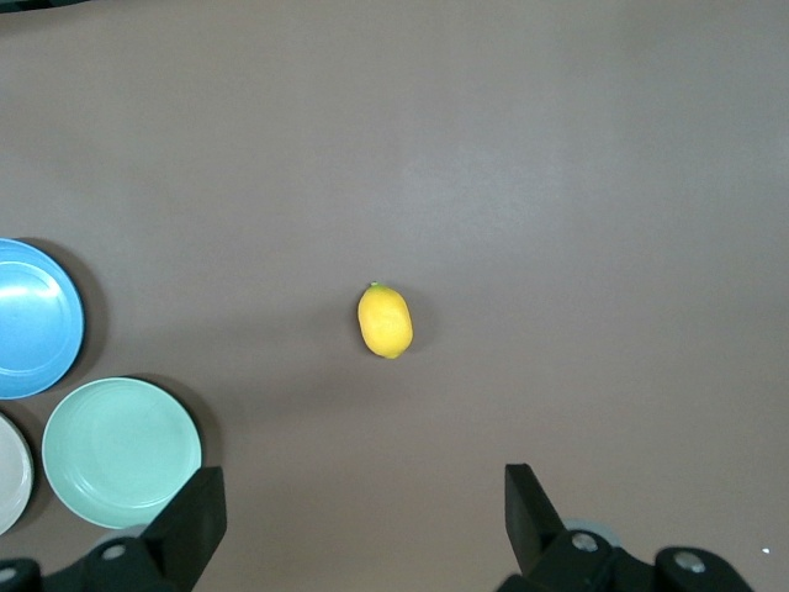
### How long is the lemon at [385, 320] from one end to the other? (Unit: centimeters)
8.8 cm.

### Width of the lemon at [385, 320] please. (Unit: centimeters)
5.6 cm.

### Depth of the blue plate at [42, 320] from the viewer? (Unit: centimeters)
58.0 cm.

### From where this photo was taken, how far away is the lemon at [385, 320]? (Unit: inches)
20.8 in.

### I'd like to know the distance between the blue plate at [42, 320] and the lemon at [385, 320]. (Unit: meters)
0.425 m.

